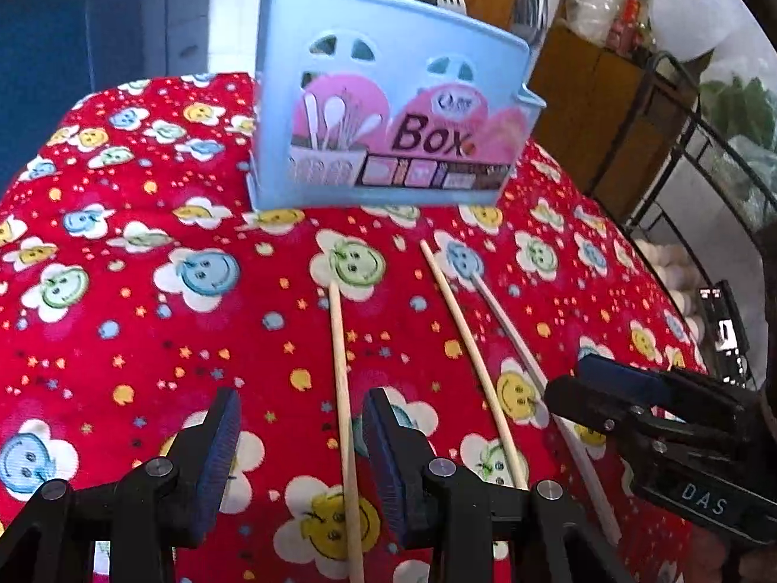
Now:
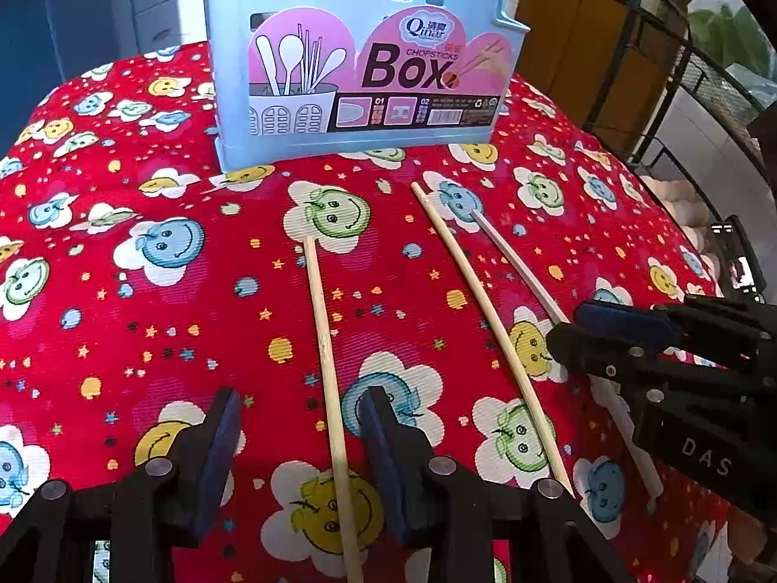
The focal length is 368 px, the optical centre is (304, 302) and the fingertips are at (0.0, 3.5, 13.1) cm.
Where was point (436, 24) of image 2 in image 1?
[463, 99]
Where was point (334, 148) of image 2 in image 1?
[358, 201]
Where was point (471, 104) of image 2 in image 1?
[483, 171]
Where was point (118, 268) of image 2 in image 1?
[158, 289]
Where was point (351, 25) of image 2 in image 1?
[389, 93]
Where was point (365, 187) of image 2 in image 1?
[383, 242]
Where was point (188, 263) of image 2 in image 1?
[223, 294]
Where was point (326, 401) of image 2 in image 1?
[339, 426]
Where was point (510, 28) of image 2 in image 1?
[528, 104]
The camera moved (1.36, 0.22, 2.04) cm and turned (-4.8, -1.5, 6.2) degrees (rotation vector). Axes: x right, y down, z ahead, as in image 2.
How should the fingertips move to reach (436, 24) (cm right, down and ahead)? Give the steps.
Same point in image 1: (463, 99)
Lens distortion: too large to triangulate
Estimated depth ~ 13.4 cm
Right of the camera ~ 6.5 cm
Down from the camera ~ -13.8 cm
Offset = (right, down, depth) - fingertips = (6.5, -13.8, 13.4) - (0.0, 3.5, 13.1) = (6.5, -17.3, 0.3) cm
Is that point where the fingertips would close? no
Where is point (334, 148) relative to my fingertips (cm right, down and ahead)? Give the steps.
Same point in image 1: (358, 201)
Lens distortion: small
Corrected for the turn = (358, 201) rotated by (4.8, 1.5, -6.2) degrees = (356, 161)
Disparity in x = 356 - 334 = 22 px
Pixels from centre = 356 - 304 = 52 px
Depth = (focal length * move right - pixels from centre * move ahead) / disparity = (368 * 1.36 - 52 * 2.04) / 22 = (500.48 - 106.08) / 22 = 394.4 / 22 = 17.9 cm
Right of the camera ~ 1.6 cm
Down from the camera ~ -8.0 cm
Offset = (right, down, depth) - fingertips = (1.6, -8.0, 17.9) - (0.0, 3.5, 13.1) = (1.6, -11.5, 4.8) cm
Is that point where the fingertips would close? no
